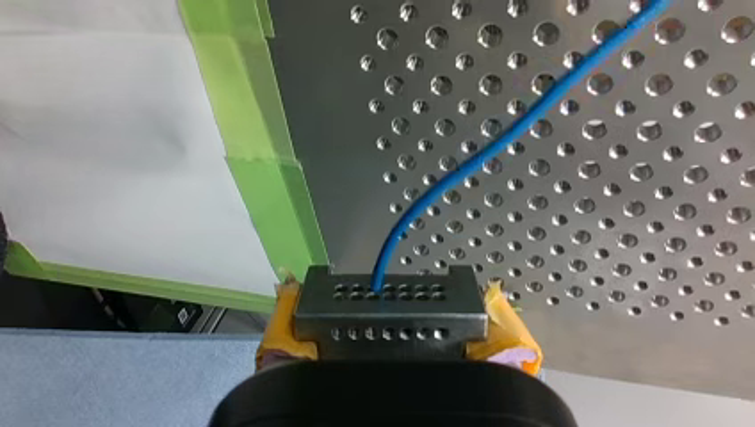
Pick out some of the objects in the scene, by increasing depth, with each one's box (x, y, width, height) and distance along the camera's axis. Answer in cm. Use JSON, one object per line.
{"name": "green tape", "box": [5, 0, 323, 311], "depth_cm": 23.7}
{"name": "perforated metal plate", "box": [271, 0, 484, 397], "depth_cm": 24.7}

